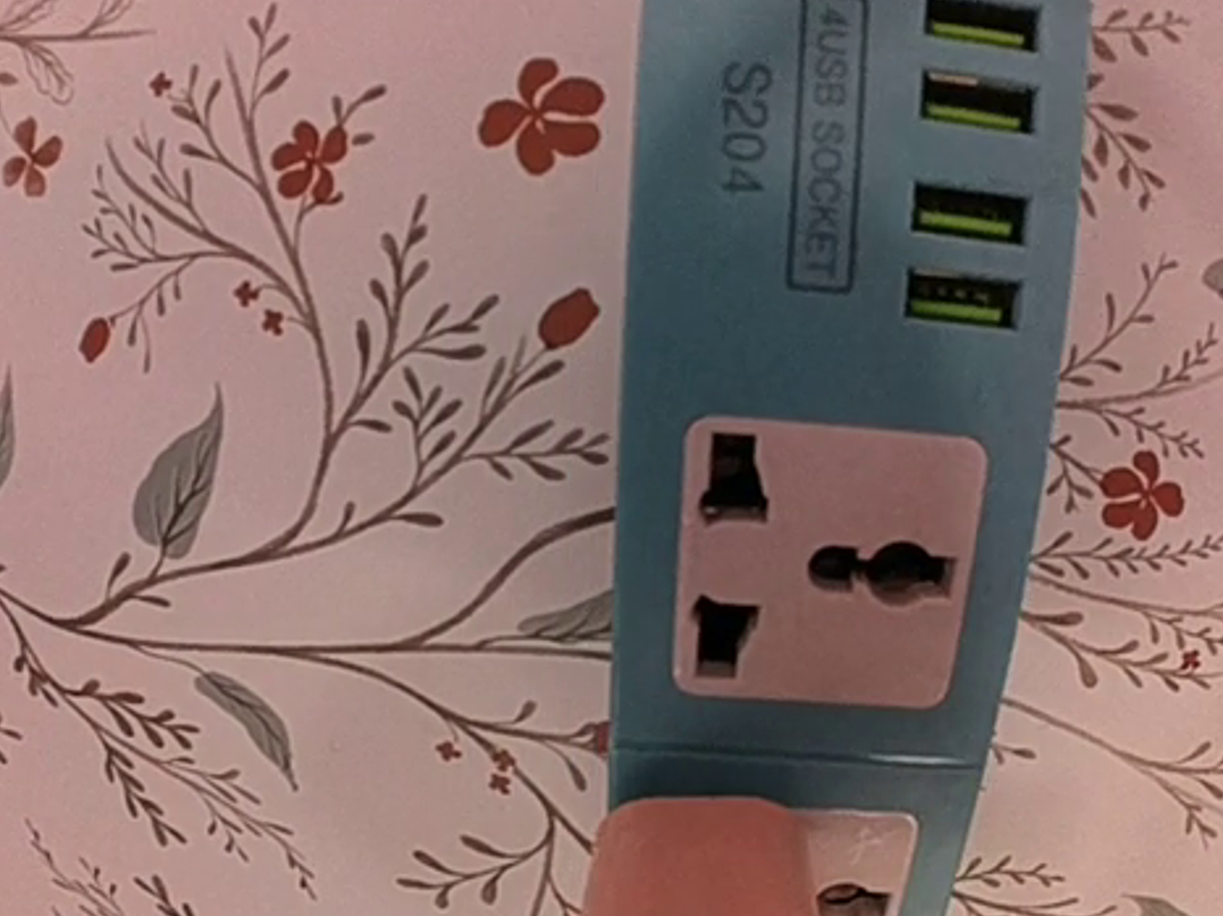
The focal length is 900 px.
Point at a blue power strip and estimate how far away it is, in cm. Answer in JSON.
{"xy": [854, 213], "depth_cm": 8.5}
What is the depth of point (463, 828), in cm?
15.3
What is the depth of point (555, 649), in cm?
14.0
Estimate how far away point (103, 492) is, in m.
0.135
